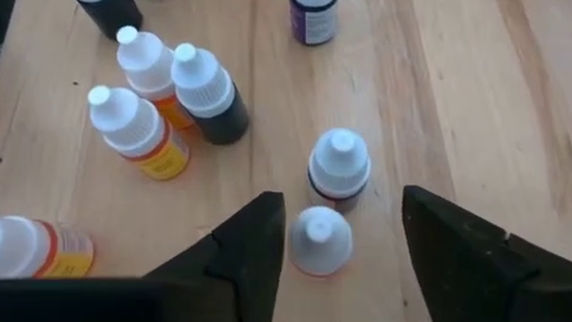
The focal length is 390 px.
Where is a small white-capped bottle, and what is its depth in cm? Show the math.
Position in the image: (138, 134)
Endpoints: (117, 149), (156, 110)
Size in the image = √((156 − 117)² + (149 − 110)²) = 55 px
True size ≈ 1.7 cm
Distance = focal length × true size / size in the image = 390 × 1.7 / 55 = 12.1 cm
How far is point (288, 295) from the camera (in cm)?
12.7
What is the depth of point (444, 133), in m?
0.146
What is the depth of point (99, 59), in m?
0.166
